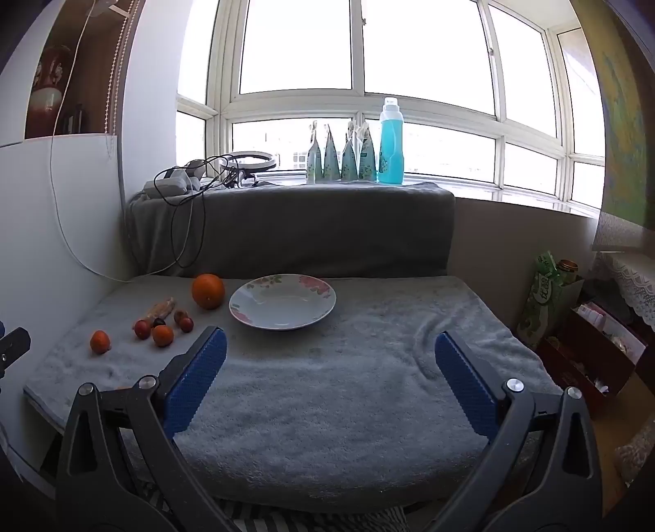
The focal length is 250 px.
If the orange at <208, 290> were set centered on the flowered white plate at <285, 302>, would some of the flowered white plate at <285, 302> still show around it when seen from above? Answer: yes
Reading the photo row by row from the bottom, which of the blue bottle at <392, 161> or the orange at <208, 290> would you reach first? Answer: the orange
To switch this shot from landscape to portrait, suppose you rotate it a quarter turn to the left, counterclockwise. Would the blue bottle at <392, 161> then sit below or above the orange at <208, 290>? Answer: above
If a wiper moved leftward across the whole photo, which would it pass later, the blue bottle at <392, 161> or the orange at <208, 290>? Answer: the orange
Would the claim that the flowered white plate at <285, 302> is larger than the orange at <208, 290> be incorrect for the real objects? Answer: no
